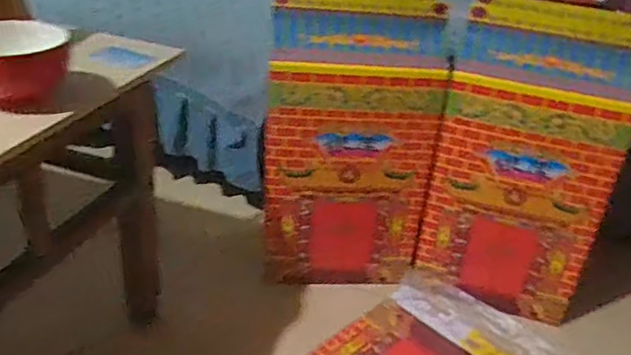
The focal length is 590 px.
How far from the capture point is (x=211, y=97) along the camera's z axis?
1332 millimetres

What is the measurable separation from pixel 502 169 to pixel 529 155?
5.5 centimetres

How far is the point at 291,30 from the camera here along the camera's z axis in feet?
3.361

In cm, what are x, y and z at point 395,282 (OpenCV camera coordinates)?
(17.3, 22.6, 126.2)

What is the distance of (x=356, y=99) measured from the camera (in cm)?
103.7

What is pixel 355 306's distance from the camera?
47.64 inches

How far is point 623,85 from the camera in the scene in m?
0.958

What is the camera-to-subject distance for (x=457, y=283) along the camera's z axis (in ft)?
3.990

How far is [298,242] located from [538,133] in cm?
51.4

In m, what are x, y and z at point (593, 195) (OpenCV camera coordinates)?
(0.502, 0.033, 1.043)

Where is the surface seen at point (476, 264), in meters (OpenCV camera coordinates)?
(0.329, 0.179, 1.193)

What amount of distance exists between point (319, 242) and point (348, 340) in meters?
0.208

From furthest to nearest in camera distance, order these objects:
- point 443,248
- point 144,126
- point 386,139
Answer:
point 443,248 > point 386,139 > point 144,126

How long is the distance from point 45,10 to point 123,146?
71.4 cm

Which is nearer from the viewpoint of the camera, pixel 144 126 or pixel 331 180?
pixel 144 126

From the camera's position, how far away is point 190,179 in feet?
5.345

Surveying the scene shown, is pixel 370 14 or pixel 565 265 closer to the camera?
pixel 370 14

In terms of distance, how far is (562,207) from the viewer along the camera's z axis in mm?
1071

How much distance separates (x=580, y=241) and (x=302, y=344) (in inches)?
22.16

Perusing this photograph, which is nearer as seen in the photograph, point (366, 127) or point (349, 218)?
point (366, 127)

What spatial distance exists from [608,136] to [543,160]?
0.115m

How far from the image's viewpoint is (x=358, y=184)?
1142 millimetres

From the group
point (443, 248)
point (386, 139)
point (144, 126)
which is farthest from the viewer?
point (443, 248)
